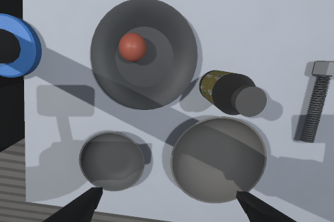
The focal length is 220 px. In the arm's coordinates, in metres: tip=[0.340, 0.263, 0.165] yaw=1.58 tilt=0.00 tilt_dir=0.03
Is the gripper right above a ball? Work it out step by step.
Ball: at (132, 46)
Spot straight below the gripper: (162, 113)
Offset right in the picture ≈ -0.044 m
Offset up in the picture ≈ 0.102 m
Picture right, in the arm's axes = (cos(yaw), sin(yaw)) = (cos(1.58), sin(1.58)) = (-0.009, 1.000)
Picture up, in the arm's axes = (-sin(yaw), cos(yaw)) = (-1.000, -0.009)
Move = offset right × picture right + offset up × picture up = -0.044 × (-0.009, 1.000) + 0.102 × (-1.000, -0.009) = (-0.102, -0.045) m
Goal = tip + move = (0.340, 0.263) + (-0.102, -0.045) = (0.238, 0.218) m
Distance to move = √((-0.102)² + (-0.045)²) = 0.111 m
Lined up (within 0.02 m)? 0.111 ≥ 0.02, so no
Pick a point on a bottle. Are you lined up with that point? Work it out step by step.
Bottle: at (233, 93)
Spot straight below the gripper: (162, 113)
Offset right in the picture ≈ 0.069 m
Offset up in the picture ≈ 0.054 m
Picture right, in the arm's axes = (cos(yaw), sin(yaw)) = (cos(1.58), sin(1.58)) = (-0.009, 1.000)
Picture up, in the arm's axes = (-sin(yaw), cos(yaw)) = (-1.000, -0.009)
Move = offset right × picture right + offset up × picture up = 0.069 × (-0.009, 1.000) + 0.054 × (-1.000, -0.009) = (-0.055, 0.069) m
Goal = tip + move = (0.340, 0.263) + (-0.055, 0.069) = (0.285, 0.332) m
Distance to move = √((-0.055)² + 0.069²) = 0.088 m
Lined up (within 0.02 m)? 0.088 ≥ 0.02, so no
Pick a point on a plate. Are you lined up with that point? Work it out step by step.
Plate: at (160, 59)
Spot straight below the gripper: (162, 113)
Offset right in the picture ≈ -0.006 m
Offset up in the picture ≈ 0.087 m
Picture right, in the arm's axes = (cos(yaw), sin(yaw)) = (cos(1.58), sin(1.58)) = (-0.009, 1.000)
Picture up, in the arm's axes = (-sin(yaw), cos(yaw)) = (-1.000, -0.009)
Move = offset right × picture right + offset up × picture up = -0.006 × (-0.009, 1.000) + 0.087 × (-1.000, -0.009) = (-0.087, -0.007) m
Goal = tip + move = (0.340, 0.263) + (-0.087, -0.007) = (0.253, 0.256) m
Distance to move = √((-0.087)² + (-0.007)²) = 0.087 m
Lined up (within 0.02 m)? 0.087 ≥ 0.02, so no
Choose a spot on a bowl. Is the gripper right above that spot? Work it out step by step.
Bowl: at (112, 161)
Spot straight below the gripper: (162, 113)
Offset right in the picture ≈ -0.087 m
Offset up in the picture ≈ -0.087 m
Picture right, in the arm's axes = (cos(yaw), sin(yaw)) = (cos(1.58), sin(1.58)) = (-0.009, 1.000)
Picture up, in the arm's axes = (-sin(yaw), cos(yaw)) = (-1.000, -0.009)
Move = offset right × picture right + offset up × picture up = -0.087 × (-0.009, 1.000) + (-0.087) × (-1.000, -0.009) = (0.088, -0.086) m
Goal = tip + move = (0.340, 0.263) + (0.088, -0.086) = (0.428, 0.177) m
Distance to move = √(0.088² + (-0.086)²) = 0.123 m
Lined up (within 0.02 m)? 0.123 ≥ 0.02, so no
